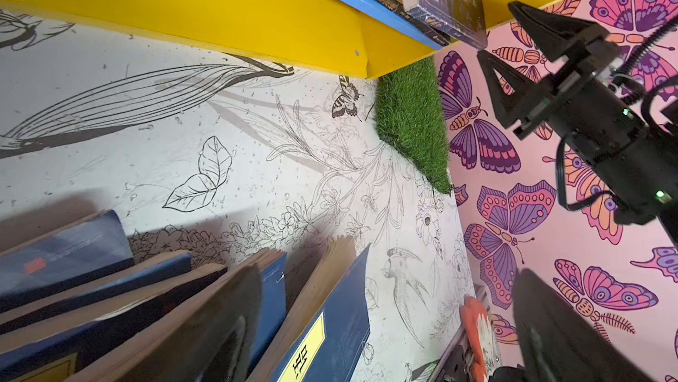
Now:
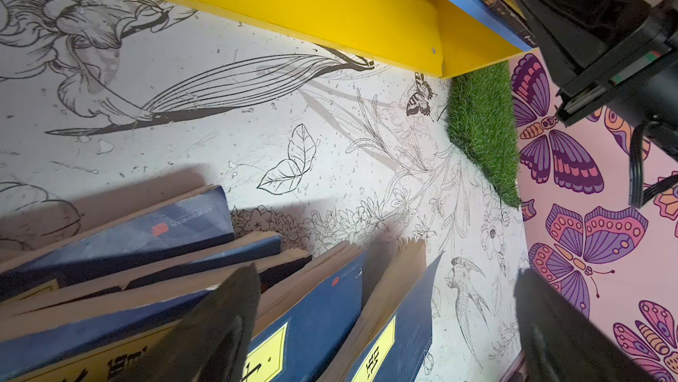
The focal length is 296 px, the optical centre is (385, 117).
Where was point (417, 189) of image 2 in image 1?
[348, 188]
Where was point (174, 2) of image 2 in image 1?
[42, 16]
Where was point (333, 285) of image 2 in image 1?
hidden
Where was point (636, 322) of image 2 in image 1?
[554, 279]
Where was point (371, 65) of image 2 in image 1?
[290, 71]
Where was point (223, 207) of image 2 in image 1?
[117, 232]
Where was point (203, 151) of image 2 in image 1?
[91, 175]
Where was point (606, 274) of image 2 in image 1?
[528, 241]
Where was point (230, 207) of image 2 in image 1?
[128, 232]
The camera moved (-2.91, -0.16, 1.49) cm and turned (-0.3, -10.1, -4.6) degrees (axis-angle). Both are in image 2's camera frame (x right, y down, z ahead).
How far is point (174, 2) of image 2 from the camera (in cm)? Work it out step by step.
Same point in image 1: (42, 16)
Lens distortion: small, but non-square pixels can throw off triangulation
Depth ≈ 21.2 cm
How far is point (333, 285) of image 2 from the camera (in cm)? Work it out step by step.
Same point in image 1: hidden, so can't triangulate
Depth ≈ 19.9 cm
